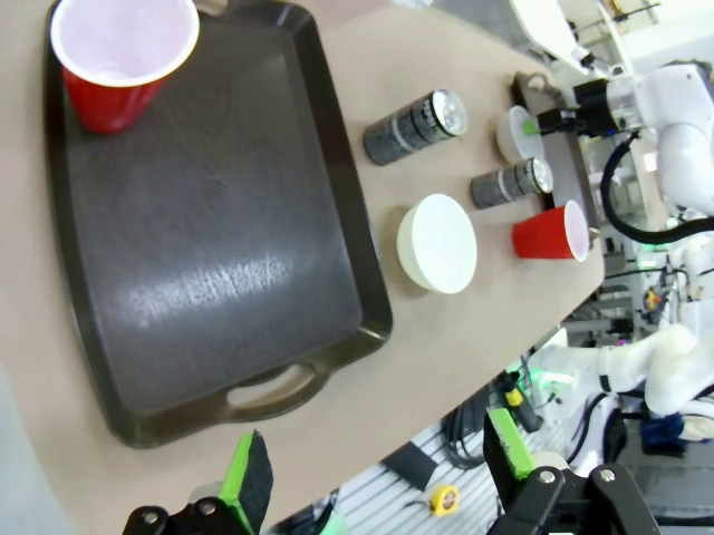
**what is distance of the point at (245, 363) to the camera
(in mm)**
349

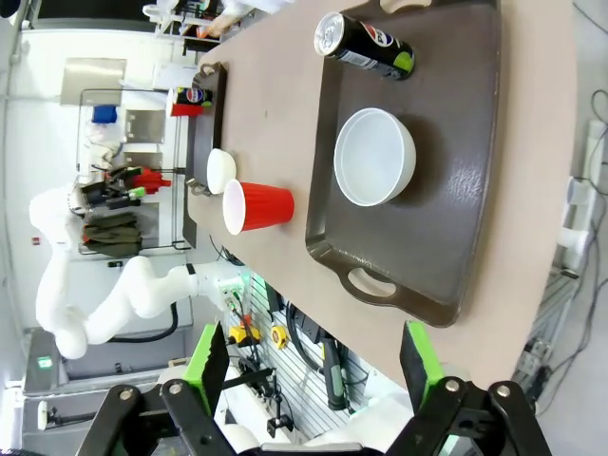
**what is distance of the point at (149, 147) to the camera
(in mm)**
3913

